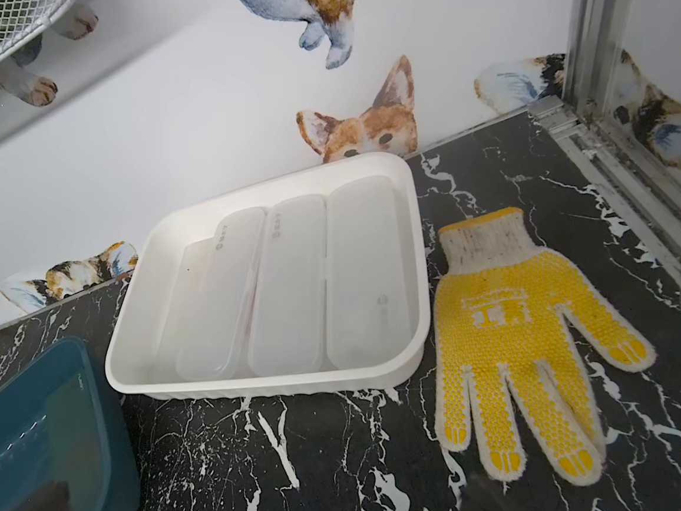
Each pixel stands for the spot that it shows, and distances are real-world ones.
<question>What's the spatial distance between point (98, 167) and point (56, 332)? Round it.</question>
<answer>Straight-line distance, point (98, 167) to point (56, 332): 27 centimetres.</answer>
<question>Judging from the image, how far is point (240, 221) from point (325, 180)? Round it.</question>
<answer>The distance of point (240, 221) from point (325, 180) is about 12 centimetres.</answer>
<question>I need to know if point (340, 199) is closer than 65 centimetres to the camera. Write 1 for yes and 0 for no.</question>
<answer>1</answer>
